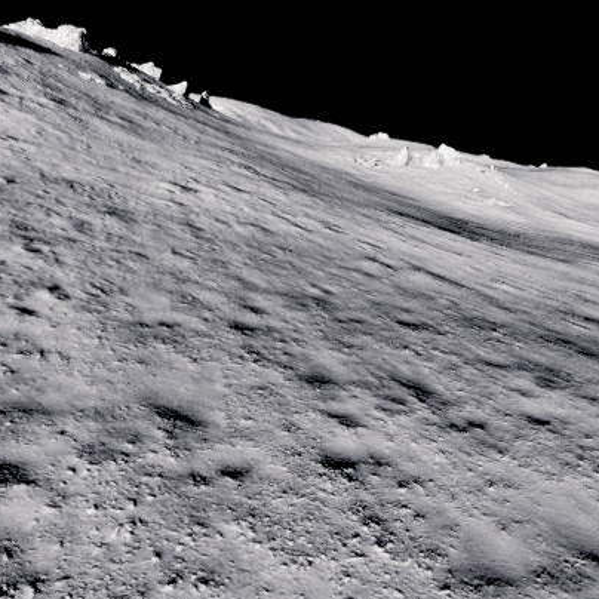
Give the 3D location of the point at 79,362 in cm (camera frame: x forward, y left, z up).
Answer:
(761, 321, -96)

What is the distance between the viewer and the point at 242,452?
20.1 feet

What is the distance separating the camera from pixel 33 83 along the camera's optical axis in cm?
3328

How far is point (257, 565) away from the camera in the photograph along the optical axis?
4596mm

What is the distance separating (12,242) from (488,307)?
41.0ft

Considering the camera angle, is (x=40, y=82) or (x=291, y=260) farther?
(x=40, y=82)

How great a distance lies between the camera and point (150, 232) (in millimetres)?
14550

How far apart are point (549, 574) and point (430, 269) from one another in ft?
43.4

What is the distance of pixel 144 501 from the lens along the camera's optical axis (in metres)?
5.20

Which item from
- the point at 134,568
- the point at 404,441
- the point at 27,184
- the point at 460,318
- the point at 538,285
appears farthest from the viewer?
the point at 538,285

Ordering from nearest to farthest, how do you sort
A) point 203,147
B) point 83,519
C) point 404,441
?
1. point 83,519
2. point 404,441
3. point 203,147

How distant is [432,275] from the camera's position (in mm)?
16359

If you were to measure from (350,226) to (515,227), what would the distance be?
27500 millimetres

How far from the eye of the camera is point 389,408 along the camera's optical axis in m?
7.61

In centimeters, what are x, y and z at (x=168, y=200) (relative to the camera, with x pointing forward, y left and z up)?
(1850, 467, 361)

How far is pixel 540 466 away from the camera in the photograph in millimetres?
6666

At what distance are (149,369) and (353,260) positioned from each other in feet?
31.9

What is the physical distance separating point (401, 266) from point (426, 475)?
37.1 ft

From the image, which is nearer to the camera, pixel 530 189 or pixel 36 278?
pixel 36 278

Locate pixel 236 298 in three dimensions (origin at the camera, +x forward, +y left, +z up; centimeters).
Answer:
(1100, 133, 0)

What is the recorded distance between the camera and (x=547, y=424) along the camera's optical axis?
7845mm

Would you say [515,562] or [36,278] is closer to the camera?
[515,562]

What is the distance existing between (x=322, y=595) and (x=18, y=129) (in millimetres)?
25156
